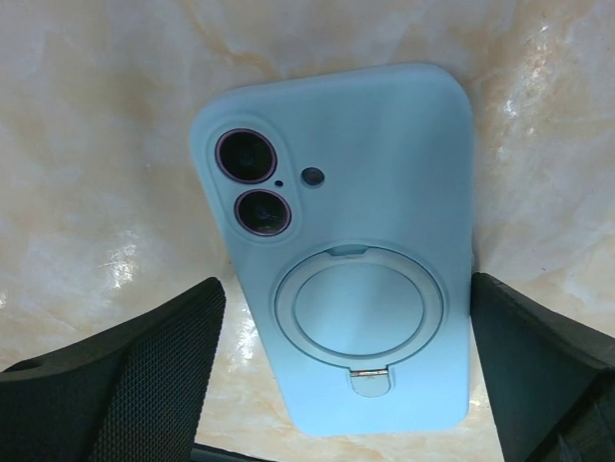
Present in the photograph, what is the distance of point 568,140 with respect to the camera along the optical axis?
11.5 centimetres

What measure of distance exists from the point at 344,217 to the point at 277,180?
0.02 m

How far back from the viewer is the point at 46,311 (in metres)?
0.18

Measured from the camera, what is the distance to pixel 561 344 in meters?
0.08

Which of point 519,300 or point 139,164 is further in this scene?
point 139,164

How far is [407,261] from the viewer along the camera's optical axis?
13.0 centimetres

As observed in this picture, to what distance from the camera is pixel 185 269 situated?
0.16 meters

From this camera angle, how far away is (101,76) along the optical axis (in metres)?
0.12

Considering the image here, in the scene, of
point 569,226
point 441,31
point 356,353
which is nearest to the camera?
point 441,31

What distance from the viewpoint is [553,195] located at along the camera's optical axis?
12.5cm

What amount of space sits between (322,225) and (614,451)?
0.09 m

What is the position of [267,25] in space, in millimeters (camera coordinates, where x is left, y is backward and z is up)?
(10, -109, 51)

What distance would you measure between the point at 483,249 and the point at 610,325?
0.06m

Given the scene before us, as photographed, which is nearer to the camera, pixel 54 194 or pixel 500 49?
pixel 500 49

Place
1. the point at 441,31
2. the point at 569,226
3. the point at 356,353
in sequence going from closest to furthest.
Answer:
the point at 441,31 < the point at 569,226 < the point at 356,353

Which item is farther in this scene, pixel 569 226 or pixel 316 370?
pixel 316 370

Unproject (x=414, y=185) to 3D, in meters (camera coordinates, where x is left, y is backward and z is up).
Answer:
(-0.030, -0.117, 0.013)

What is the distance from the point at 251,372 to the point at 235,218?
87 millimetres

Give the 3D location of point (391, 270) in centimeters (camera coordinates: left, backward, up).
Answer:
(-2.6, -13.2, -1.2)

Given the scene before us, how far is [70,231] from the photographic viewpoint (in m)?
0.15

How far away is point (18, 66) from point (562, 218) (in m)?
0.16

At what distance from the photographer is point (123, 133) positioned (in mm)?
130

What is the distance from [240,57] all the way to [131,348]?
0.246 feet
